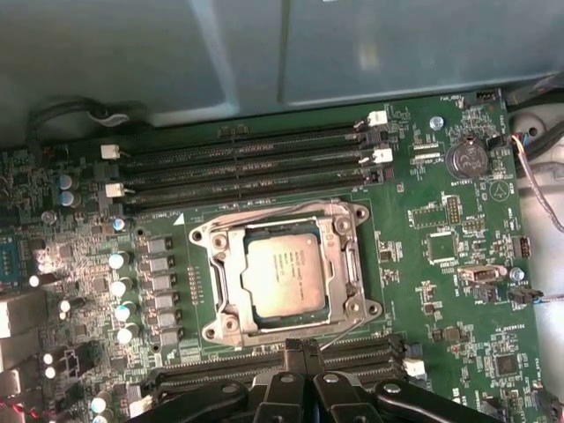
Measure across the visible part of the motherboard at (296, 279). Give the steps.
True size ≈ 27.8 cm
Edges: (46, 307), (530, 254)
Apparent size = √((530 − 46)² + (307 − 254)²) = 487 px
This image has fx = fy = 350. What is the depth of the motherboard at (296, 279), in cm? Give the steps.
Distance from the camera = focal length × true size ÷ apparent size = 350 × 27.8 ÷ 487 = 20.0 cm
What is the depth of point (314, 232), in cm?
19.5
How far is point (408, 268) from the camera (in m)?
0.20
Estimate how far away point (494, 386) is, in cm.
20.3
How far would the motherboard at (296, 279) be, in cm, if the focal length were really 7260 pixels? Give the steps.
Distance from the camera = focal length × true size ÷ apparent size = 7260 × 27.8 ÷ 487 = 414.4 cm
